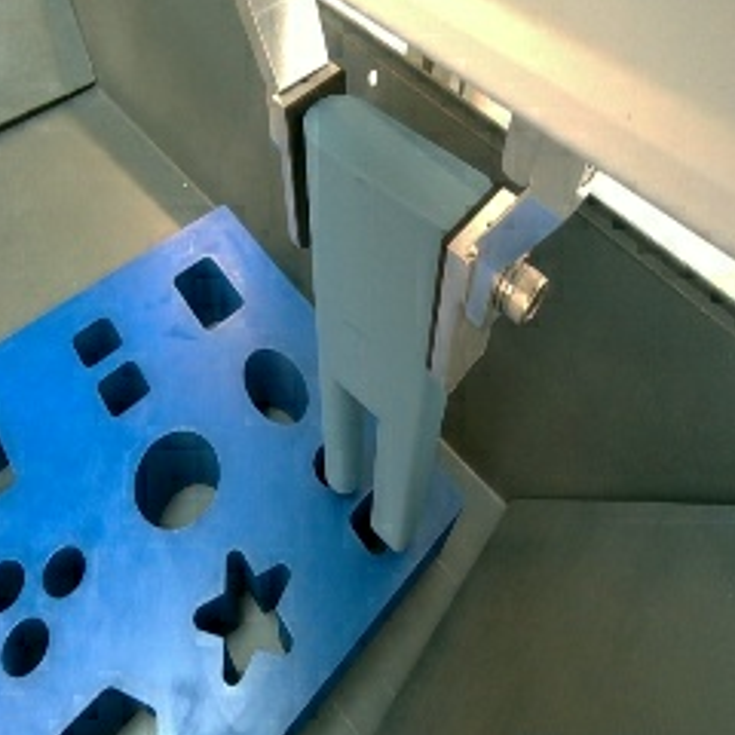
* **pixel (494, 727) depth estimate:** 20.9 cm
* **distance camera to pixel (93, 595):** 21.7 cm
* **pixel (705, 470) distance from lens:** 23.2 cm
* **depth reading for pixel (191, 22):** 35.5 cm
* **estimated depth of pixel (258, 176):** 36.7 cm
